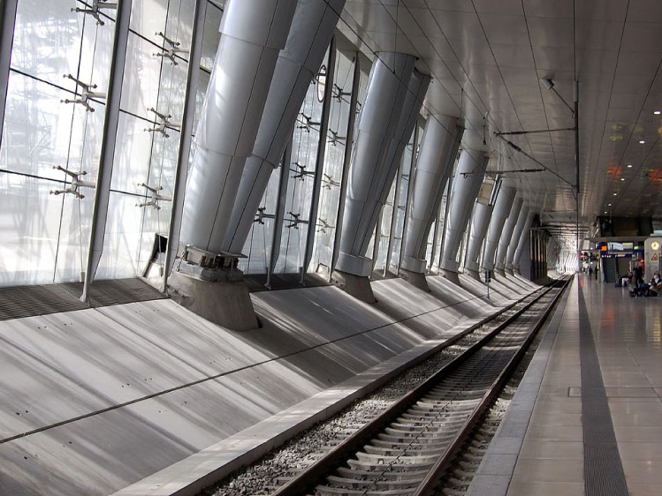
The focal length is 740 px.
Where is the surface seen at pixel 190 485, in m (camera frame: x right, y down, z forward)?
(-1.36, 2.31, 7.21)

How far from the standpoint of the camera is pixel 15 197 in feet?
35.3

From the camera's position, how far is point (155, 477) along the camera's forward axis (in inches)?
297

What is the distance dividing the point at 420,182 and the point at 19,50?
822 inches

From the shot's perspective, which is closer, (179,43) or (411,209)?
(179,43)

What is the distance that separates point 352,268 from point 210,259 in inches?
355

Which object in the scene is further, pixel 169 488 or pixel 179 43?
pixel 179 43

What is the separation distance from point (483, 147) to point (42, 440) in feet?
106

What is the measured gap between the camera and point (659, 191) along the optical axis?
44.8m

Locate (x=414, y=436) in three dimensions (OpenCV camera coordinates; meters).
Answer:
(1.16, 2.61, 10.23)

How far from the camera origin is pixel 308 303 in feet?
60.7

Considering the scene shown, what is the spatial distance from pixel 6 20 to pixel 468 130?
26068 mm

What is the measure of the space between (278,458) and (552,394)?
14.7ft

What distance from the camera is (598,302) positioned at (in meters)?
36.5

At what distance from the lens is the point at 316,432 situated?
10.1 metres

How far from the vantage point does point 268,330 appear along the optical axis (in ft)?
47.5

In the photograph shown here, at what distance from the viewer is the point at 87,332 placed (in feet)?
33.7

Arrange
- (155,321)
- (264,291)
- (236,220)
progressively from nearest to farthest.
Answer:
(155,321)
(236,220)
(264,291)

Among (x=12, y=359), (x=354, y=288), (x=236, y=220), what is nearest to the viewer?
(x=12, y=359)

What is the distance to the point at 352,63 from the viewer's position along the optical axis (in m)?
22.8

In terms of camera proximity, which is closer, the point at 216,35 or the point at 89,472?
the point at 89,472

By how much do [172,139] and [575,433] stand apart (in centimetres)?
945

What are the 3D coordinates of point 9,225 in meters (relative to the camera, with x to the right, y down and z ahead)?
(-4.61, -0.32, 10.70)
